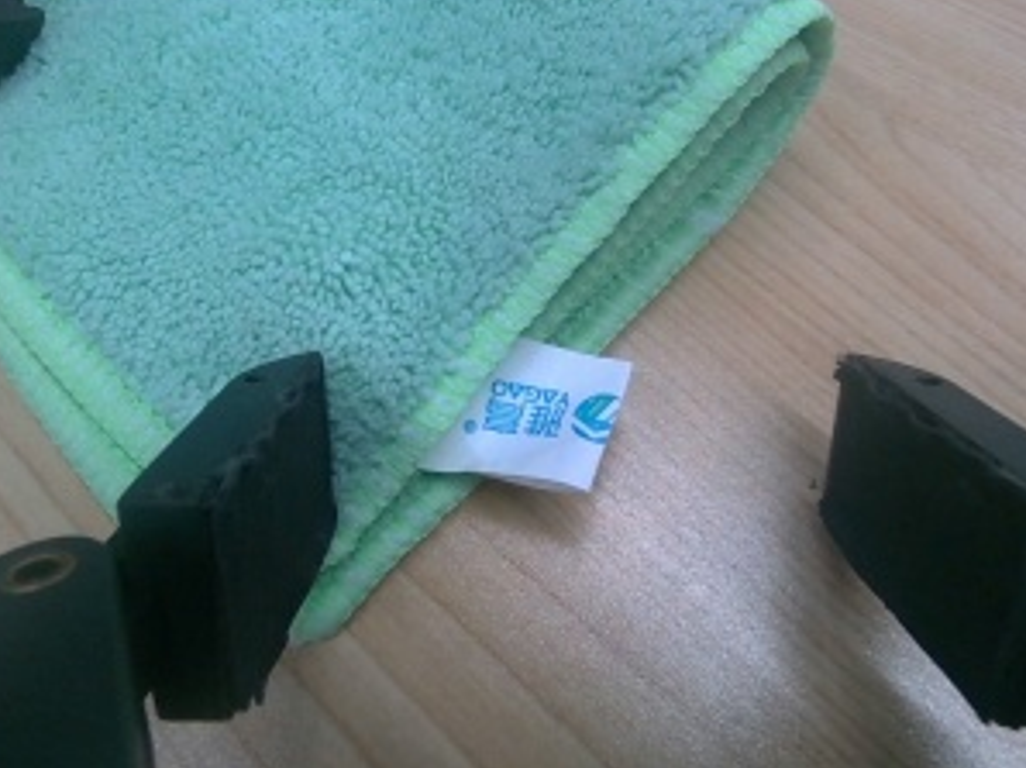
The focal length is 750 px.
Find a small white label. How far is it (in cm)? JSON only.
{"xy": [535, 414], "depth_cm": 8.8}
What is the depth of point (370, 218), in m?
0.095
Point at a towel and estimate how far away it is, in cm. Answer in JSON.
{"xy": [339, 156], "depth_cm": 9.9}
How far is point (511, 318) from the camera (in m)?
0.088
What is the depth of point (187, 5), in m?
0.125
